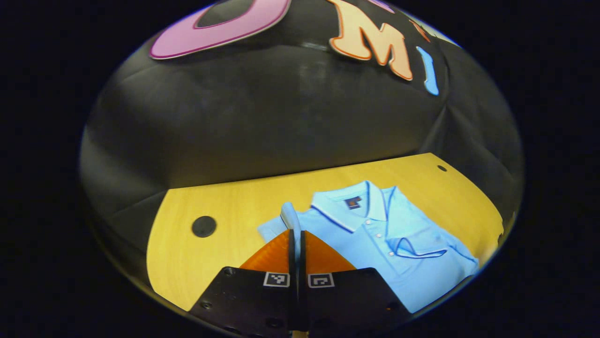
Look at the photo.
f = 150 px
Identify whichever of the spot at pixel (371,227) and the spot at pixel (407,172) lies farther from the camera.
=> the spot at pixel (407,172)
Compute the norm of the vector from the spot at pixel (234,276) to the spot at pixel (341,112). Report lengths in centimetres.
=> 33.0 cm
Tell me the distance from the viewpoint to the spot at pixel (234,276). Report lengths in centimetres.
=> 5.5 cm
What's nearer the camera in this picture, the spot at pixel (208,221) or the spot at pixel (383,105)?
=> the spot at pixel (208,221)
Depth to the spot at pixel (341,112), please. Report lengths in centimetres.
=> 28.4 cm
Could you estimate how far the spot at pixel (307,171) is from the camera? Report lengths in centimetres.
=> 34.4 cm
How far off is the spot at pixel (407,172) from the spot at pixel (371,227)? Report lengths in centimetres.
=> 27.0 cm
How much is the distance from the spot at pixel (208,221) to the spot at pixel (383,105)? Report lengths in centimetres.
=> 46.3 cm
